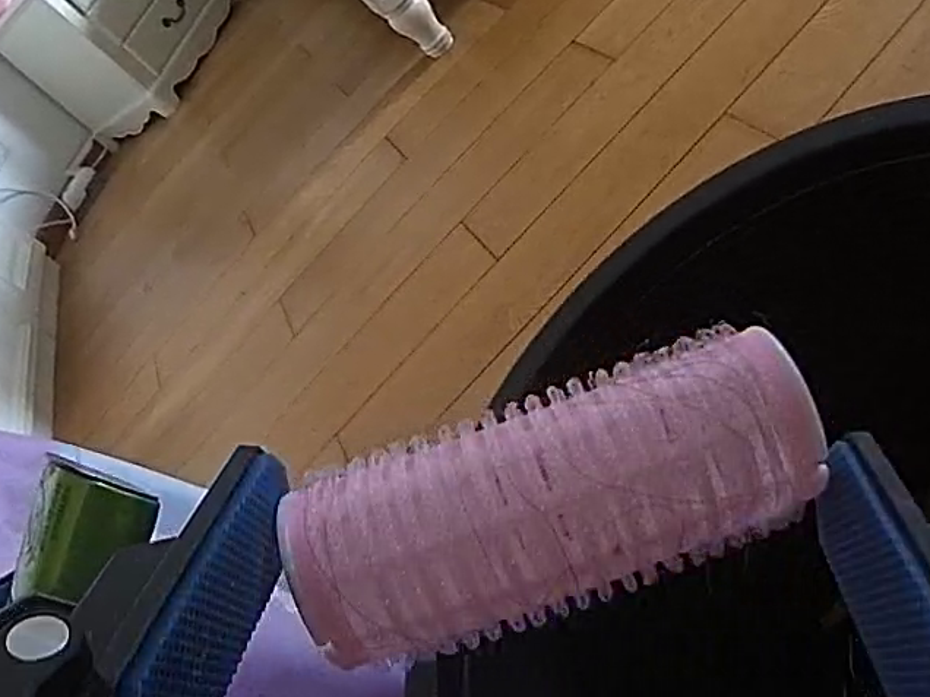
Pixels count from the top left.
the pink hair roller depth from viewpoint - 10.7 cm.
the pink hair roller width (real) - 2.8 cm.
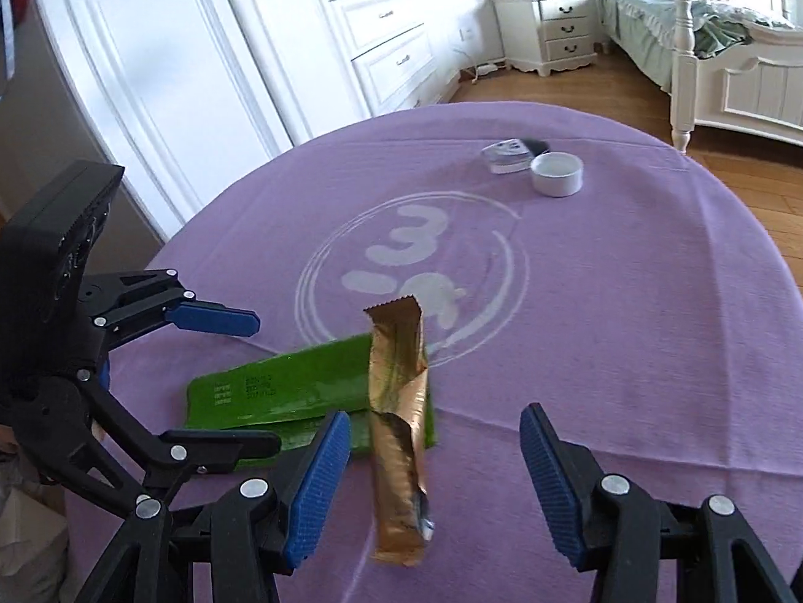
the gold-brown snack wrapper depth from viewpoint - 16.4 cm.
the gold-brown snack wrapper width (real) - 2.2 cm.
